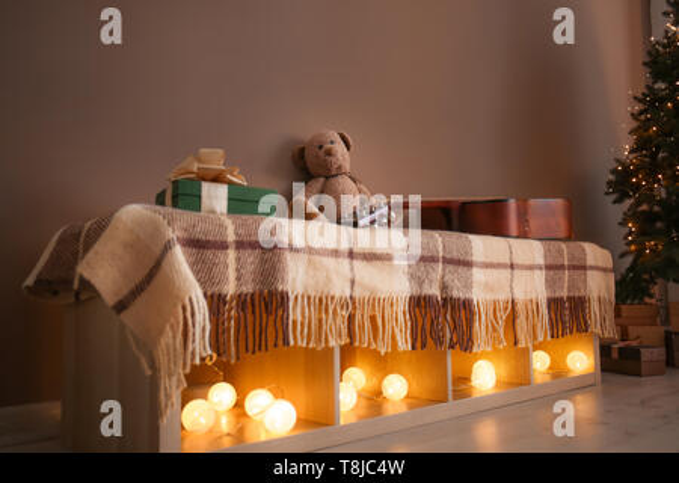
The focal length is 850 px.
<question>Can you estimate how wide the teddy bear at pixel column 329, row 174 actually is in feet?</question>
<answer>Around 0.6 feet</answer>
<question>What's the straight distance from the gold ribbon bow at pixel column 207, row 168 over to the shelf compartment at pixel column 278, row 379 in feet?</question>
<answer>Around 1.5 feet</answer>
<question>What is the length of the green gift box at pixel column 216, row 198 at its widest or tallest, whichever is longer in feet?</question>
<answer>Around 0.8 feet</answer>
